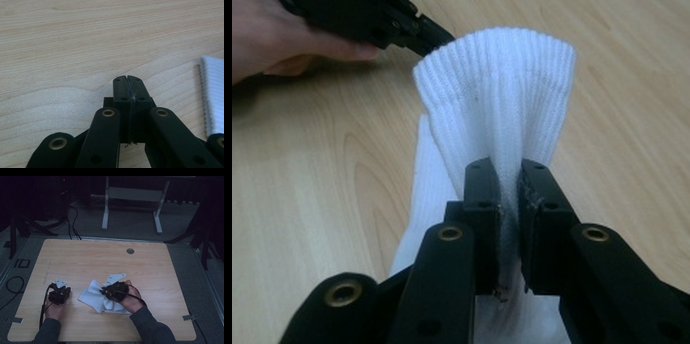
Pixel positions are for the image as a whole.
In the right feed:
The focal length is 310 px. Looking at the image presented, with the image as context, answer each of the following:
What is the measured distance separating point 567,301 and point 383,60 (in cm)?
26.7

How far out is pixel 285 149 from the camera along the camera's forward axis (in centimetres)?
23.9

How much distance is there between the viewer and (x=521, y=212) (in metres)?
0.09

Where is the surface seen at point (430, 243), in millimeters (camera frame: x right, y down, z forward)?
(-7, 16, 68)

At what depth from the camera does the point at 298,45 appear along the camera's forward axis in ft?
0.70

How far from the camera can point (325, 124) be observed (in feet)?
0.82

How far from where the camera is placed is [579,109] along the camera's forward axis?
27.1 cm

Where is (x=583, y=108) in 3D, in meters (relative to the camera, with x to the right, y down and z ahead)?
(0.109, -0.057, 0.272)

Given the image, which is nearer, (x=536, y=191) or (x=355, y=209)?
(x=536, y=191)

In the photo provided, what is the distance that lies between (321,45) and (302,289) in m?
0.16

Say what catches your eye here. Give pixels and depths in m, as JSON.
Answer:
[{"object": "white ribbed sock", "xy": [497, 92], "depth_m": 0.111}]

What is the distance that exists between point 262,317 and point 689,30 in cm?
46.1

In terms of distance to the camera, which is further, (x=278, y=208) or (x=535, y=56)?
(x=278, y=208)

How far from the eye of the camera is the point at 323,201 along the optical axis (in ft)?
0.73

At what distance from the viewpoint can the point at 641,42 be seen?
316mm

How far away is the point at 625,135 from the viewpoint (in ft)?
0.85

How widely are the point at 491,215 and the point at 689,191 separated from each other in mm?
236

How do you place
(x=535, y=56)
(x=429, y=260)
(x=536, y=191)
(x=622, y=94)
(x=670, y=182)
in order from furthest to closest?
1. (x=622, y=94)
2. (x=670, y=182)
3. (x=535, y=56)
4. (x=536, y=191)
5. (x=429, y=260)
